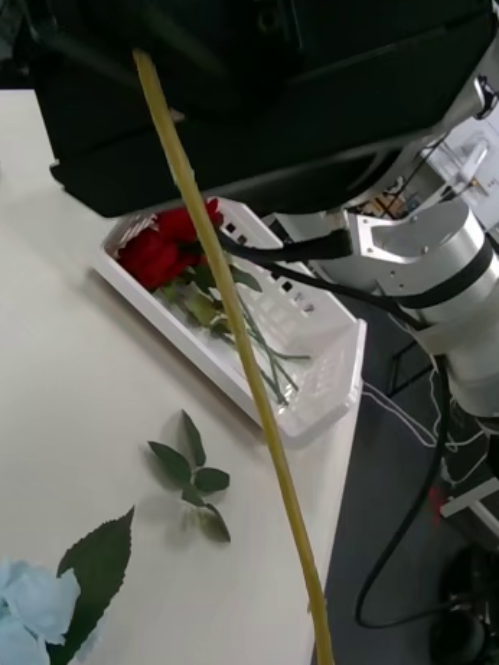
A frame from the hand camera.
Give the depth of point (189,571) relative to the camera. Somewhere near 50.3 cm.
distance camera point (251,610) Approximately 52.4 cm.
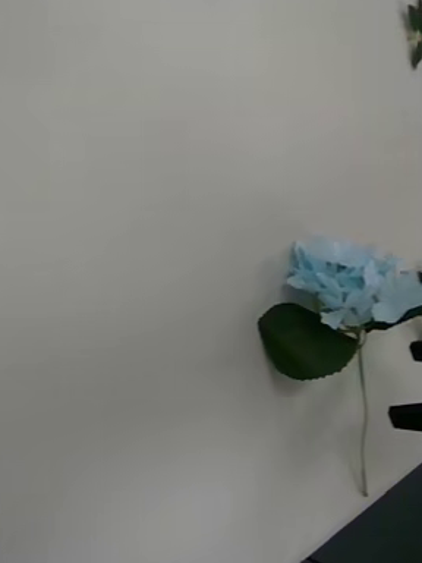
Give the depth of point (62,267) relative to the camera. Somewhere near 40.3 cm.
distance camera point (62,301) Approximately 40.4 cm.
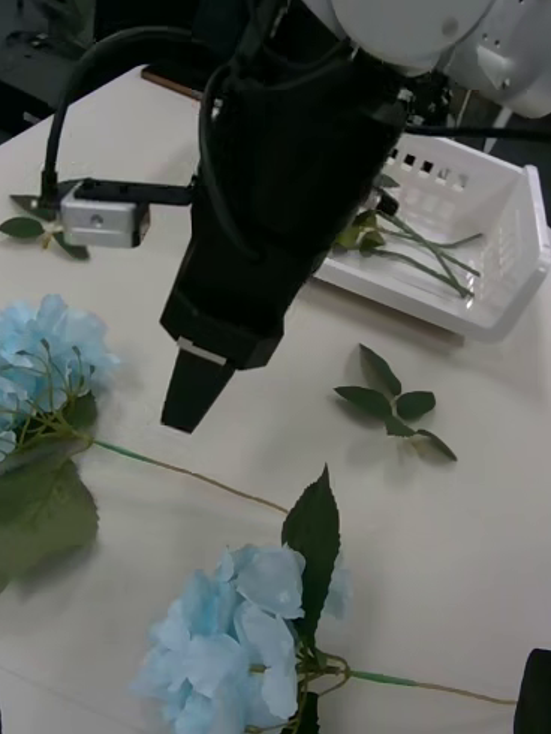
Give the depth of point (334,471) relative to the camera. Somewhere near 49.5 cm.
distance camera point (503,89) Approximately 27.1 cm.
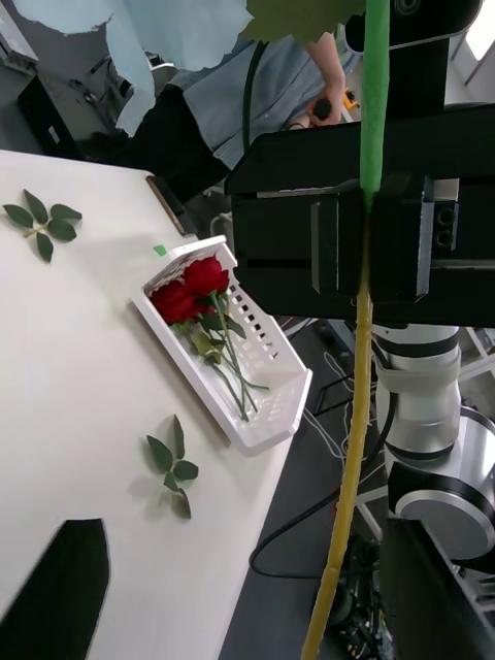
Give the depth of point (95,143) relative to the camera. Somewhere near 206.9 cm.
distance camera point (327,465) Approximately 291.4 cm.
